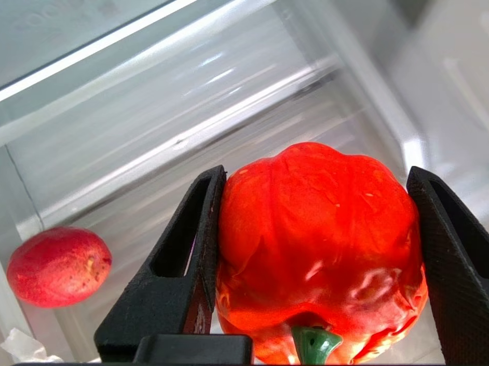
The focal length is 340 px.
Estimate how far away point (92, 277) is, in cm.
33.3
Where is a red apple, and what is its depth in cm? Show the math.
Pixel: (58, 267)
Edges: (41, 232), (77, 302)
Size in pixels = √((77 - 41)² + (302 - 232)²) = 79 px
Real size ≈ 7.8 cm
Depth = focal length × real size / size in pixels = 340 × 7.8 / 79 = 33.6 cm
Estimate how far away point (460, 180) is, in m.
0.27
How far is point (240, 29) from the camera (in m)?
0.42
